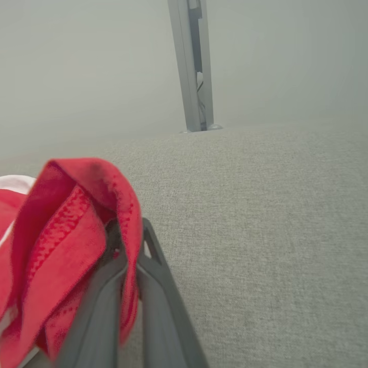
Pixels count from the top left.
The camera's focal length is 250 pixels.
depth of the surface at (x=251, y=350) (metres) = 0.132
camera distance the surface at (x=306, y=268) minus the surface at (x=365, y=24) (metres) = -0.361
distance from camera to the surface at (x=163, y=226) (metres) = 0.209
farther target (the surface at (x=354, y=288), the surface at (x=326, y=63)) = surface at (x=326, y=63)
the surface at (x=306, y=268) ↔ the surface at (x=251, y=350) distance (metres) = 0.064
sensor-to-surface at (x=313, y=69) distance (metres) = 0.583
